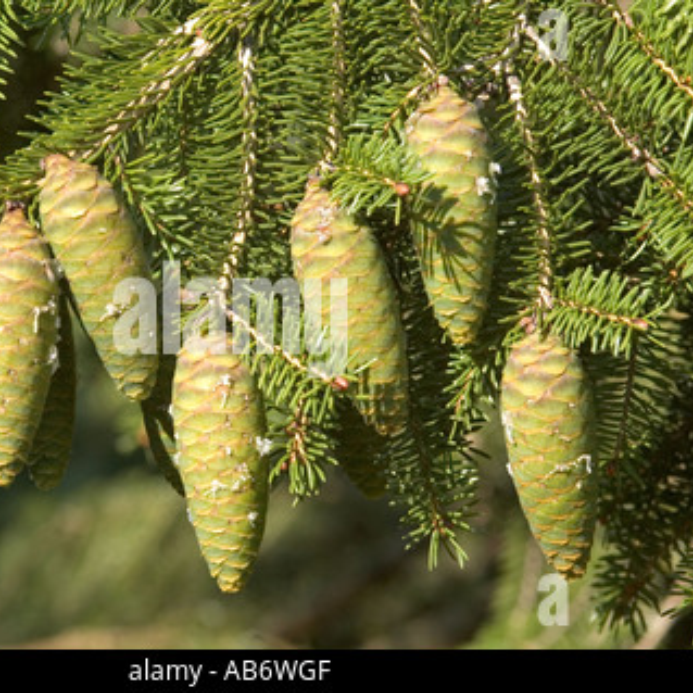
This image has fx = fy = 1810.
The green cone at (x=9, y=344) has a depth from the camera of fifty-eight centimetres.
